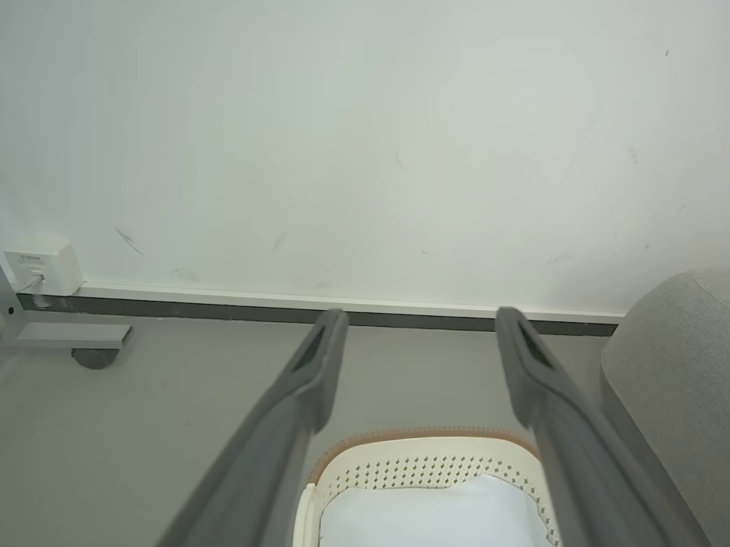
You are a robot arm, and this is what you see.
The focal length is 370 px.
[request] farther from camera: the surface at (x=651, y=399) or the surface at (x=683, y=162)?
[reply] surface at (x=683, y=162)
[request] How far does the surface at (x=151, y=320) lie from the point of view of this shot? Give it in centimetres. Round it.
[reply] 80
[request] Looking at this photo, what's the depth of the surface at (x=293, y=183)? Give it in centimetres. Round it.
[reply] 67
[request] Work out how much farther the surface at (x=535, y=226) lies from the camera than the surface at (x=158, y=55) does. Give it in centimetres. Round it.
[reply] 14
